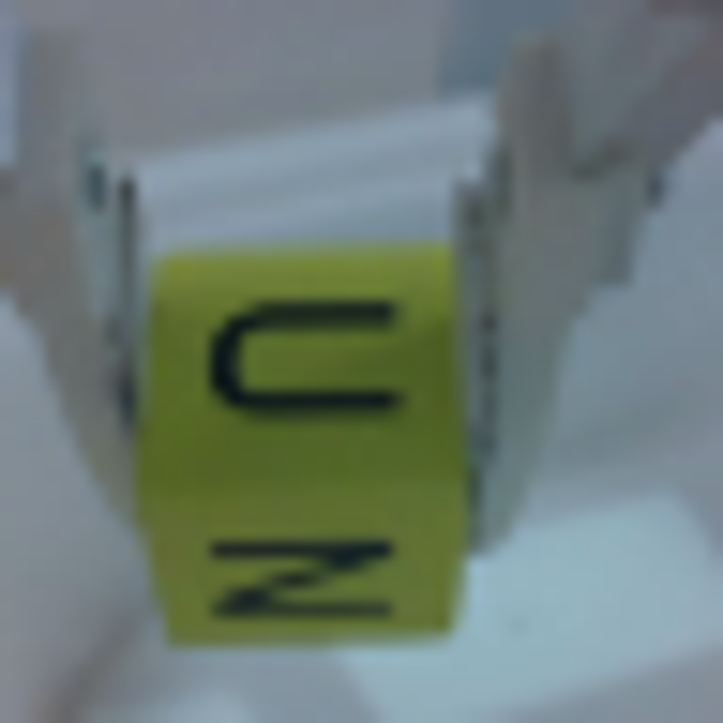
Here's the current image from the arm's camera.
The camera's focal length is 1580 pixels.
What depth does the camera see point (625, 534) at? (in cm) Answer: 39.3
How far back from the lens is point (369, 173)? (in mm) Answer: 341
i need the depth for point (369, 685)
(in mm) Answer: 351
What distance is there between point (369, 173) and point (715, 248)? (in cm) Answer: 10.4
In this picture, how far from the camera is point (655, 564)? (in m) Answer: 0.386
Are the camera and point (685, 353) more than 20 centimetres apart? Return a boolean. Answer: True
